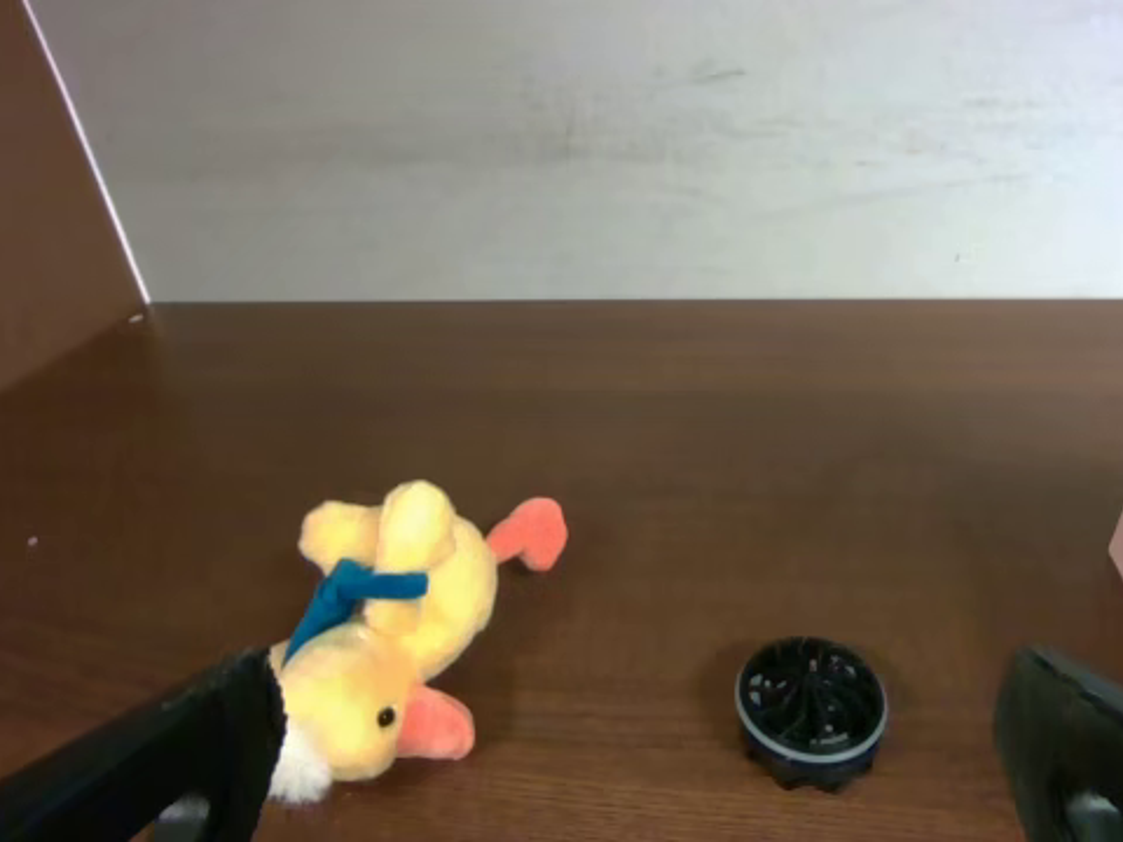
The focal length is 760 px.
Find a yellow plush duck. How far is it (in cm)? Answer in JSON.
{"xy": [403, 557], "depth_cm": 27.6}
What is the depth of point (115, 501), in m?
0.429
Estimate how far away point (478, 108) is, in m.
0.570
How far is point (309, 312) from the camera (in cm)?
65.5
